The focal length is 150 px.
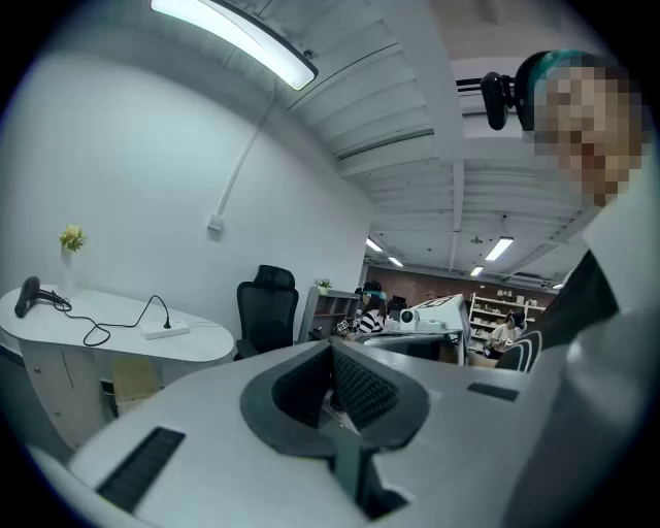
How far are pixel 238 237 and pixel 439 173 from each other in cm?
228.1

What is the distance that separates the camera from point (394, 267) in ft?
15.056

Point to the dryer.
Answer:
(27, 295)

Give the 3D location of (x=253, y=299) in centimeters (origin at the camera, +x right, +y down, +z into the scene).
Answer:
(-56.2, 25.9, 103.6)

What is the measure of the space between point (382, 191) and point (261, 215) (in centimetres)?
188.2

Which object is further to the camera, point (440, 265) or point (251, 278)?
point (440, 265)

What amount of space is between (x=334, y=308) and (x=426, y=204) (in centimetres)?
215.4

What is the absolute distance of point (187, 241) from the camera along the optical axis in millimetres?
778

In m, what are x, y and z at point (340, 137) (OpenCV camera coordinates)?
(0.107, -1.417, 1.465)

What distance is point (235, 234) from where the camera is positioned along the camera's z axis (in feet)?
3.345

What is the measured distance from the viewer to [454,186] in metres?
1.441

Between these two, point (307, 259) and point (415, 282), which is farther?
point (415, 282)

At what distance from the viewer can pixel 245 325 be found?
3.151 ft

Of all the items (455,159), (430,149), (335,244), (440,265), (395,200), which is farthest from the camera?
(440,265)

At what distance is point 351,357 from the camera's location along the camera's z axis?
9.0 centimetres

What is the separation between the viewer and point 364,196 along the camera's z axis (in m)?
2.292

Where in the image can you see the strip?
(166, 331)

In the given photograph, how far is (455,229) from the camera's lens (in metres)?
2.326

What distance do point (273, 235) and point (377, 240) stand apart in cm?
320.5
